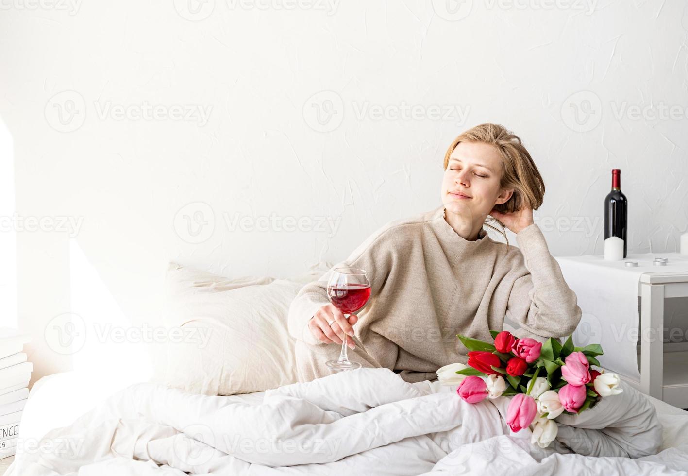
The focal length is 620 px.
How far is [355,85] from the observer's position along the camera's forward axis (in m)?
2.23

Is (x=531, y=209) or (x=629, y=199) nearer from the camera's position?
(x=531, y=209)

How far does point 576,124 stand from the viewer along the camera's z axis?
7.98ft

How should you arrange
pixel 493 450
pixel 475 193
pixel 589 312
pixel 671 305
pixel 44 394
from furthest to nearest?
pixel 671 305 > pixel 589 312 > pixel 44 394 > pixel 475 193 > pixel 493 450

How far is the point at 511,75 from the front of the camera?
93.0 inches

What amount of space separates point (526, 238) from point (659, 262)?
0.88 meters

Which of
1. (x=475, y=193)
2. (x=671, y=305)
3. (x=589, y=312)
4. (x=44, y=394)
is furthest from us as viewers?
(x=671, y=305)

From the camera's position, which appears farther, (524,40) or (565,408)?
(524,40)

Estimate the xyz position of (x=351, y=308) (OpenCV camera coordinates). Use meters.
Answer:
(0.01, 0.14, 1.26)

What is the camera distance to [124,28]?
2076mm

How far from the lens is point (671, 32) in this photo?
8.25 ft

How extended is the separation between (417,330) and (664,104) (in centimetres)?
171

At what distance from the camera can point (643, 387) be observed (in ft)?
6.36

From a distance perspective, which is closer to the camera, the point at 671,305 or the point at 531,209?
the point at 531,209

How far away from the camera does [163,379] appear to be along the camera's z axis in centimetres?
176

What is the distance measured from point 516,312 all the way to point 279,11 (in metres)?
1.33

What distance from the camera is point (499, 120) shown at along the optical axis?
236 cm

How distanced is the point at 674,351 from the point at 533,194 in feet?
4.77

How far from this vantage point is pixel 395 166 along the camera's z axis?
2.27m

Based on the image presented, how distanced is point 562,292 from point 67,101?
167 centimetres

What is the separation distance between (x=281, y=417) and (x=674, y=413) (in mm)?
1006

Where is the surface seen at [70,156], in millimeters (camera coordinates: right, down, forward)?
(-922, -275, 2074)

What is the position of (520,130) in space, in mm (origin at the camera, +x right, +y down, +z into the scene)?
(682, -413, 2379)
